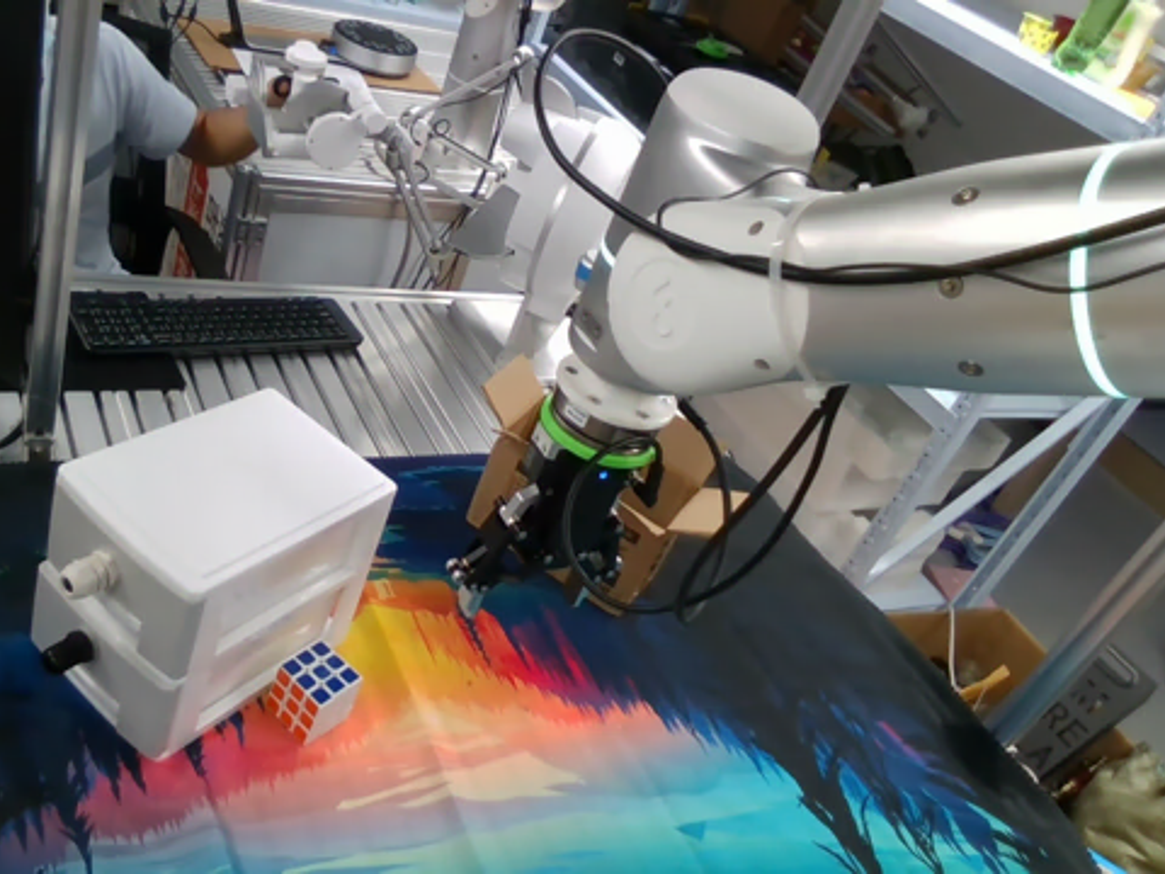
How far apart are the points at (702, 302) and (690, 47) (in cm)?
20.6
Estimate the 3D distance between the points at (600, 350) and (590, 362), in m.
0.012
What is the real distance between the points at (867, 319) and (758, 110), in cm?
20.5
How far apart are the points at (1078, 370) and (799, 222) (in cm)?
13.5
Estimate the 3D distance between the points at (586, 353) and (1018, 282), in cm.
35.0
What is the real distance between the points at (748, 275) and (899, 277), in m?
0.073
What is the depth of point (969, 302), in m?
0.437
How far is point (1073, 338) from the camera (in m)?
0.413
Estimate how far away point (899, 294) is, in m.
0.460
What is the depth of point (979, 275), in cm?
43.2
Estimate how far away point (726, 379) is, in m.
0.544
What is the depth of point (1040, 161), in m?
0.437
